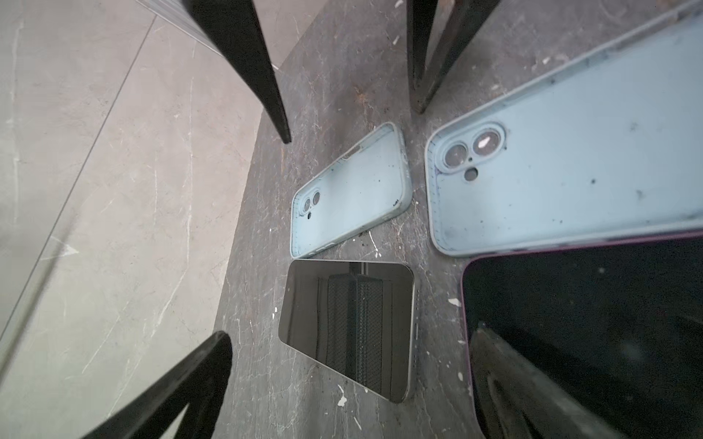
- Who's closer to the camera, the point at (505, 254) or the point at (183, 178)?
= point at (505, 254)
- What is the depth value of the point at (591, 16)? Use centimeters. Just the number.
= 12.2
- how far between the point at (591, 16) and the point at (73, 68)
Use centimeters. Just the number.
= 62.8
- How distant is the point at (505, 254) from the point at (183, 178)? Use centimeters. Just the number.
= 51.5
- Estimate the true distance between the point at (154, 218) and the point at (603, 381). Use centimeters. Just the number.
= 53.1
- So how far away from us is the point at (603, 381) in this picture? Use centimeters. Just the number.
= 8.4
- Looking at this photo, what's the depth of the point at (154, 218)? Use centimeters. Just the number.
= 41.2
